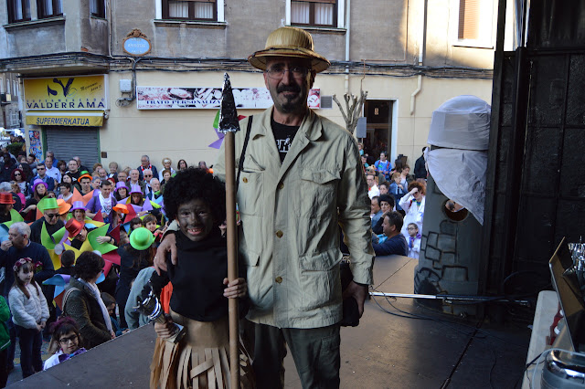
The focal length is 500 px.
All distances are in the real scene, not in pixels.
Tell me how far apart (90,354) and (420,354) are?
2473 millimetres

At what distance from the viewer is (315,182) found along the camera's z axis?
233cm

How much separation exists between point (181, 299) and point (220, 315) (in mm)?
207

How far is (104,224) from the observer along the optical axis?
281 inches

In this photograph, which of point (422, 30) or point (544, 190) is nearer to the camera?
point (544, 190)

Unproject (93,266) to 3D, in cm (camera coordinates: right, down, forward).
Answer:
(-195, 70, 493)

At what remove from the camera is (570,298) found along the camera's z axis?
2.13m

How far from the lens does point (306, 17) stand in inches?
551

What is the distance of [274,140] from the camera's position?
2.41 meters

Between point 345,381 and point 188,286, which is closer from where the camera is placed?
point 188,286

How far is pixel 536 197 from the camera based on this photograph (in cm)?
408

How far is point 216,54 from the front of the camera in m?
13.4

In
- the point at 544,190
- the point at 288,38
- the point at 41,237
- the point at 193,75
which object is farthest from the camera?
the point at 193,75

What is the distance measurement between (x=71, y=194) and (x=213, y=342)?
6913mm

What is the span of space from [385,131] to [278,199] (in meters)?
13.5

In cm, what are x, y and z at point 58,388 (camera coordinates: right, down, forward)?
(-154, 127, 329)

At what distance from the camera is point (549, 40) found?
3.96 meters

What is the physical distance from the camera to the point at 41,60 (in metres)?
13.0

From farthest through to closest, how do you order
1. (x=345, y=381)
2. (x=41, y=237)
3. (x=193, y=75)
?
(x=193, y=75) > (x=41, y=237) > (x=345, y=381)

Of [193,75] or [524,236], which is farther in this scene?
[193,75]

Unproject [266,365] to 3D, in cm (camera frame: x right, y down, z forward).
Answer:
(-13, 86, 252)

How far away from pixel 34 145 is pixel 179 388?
14.7 metres

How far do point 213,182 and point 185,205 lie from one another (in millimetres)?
187
